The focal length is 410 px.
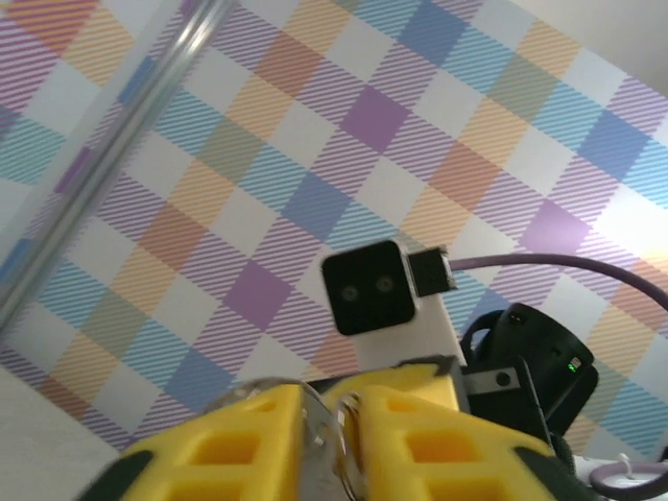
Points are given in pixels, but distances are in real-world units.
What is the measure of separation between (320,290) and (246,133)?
0.293 metres

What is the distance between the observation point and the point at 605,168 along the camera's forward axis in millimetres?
666

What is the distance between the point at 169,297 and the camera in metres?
0.684

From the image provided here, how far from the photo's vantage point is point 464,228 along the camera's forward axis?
2.197ft

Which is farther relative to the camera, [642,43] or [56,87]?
[642,43]

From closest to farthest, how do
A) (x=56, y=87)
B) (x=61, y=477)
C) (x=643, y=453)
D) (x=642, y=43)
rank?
(x=61, y=477), (x=56, y=87), (x=643, y=453), (x=642, y=43)

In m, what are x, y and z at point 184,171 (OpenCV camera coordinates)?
(-0.243, -0.136, 0.692)

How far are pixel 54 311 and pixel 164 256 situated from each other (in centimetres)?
21.1

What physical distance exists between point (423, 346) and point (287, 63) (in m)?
0.624

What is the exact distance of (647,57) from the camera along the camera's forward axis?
822 mm

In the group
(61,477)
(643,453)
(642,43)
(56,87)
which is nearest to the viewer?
(61,477)

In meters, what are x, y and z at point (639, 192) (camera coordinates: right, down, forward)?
(0.508, -0.097, 0.662)

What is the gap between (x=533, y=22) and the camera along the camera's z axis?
26.69 inches

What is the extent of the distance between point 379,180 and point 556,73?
344 millimetres

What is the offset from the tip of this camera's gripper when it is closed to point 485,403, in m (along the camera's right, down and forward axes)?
(0.067, 0.030, 0.083)

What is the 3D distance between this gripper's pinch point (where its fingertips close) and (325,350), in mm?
591

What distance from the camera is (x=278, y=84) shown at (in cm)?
69.1

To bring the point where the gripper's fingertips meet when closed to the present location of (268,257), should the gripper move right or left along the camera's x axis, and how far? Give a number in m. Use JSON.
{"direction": "left", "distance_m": 0.099}

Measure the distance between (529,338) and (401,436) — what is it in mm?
201

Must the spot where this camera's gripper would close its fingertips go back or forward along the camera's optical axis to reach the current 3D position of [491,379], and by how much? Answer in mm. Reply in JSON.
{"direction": "forward", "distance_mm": 85}

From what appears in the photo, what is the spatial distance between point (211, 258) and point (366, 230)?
0.862ft

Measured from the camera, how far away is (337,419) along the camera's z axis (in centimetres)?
10.8

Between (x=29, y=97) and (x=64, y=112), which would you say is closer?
(x=29, y=97)

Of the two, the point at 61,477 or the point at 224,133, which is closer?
the point at 61,477

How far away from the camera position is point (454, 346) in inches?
7.78

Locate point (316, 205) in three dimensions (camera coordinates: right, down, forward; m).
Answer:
(-0.019, -0.077, 0.681)

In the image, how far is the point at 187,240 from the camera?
68.7 cm
